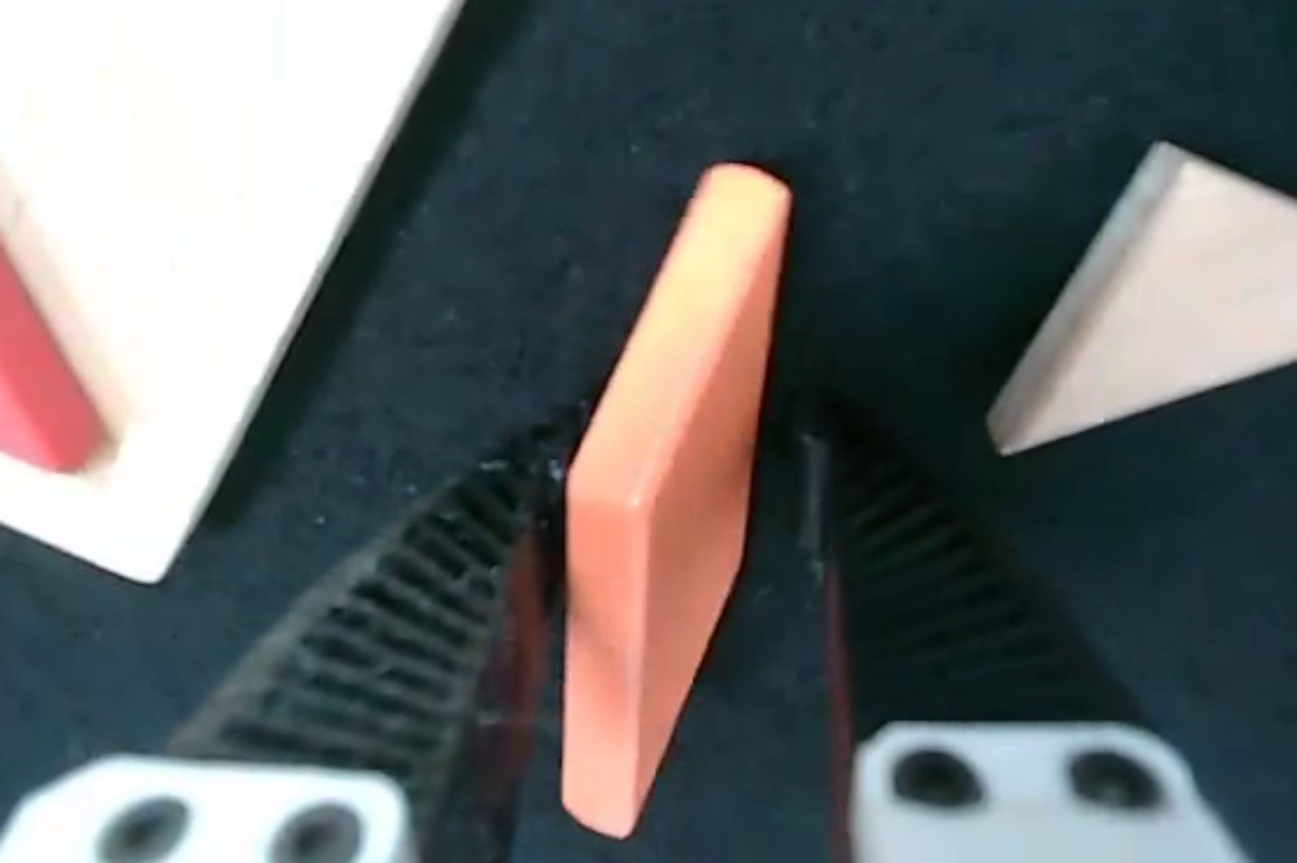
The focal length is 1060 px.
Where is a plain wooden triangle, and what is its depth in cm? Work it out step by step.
Position in the image: (1214, 281)
Edges: (1151, 153), (1225, 383)
Size in the image = √((1225 − 1151)² + (383 − 153)²) = 242 px
Actual size ≈ 2.5 cm
Depth = focal length × actual size ÷ size in the image = 1060 × 2.5 ÷ 242 = 11.0 cm
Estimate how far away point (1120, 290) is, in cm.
10.6
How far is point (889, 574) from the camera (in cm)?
9.8
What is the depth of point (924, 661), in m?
0.09
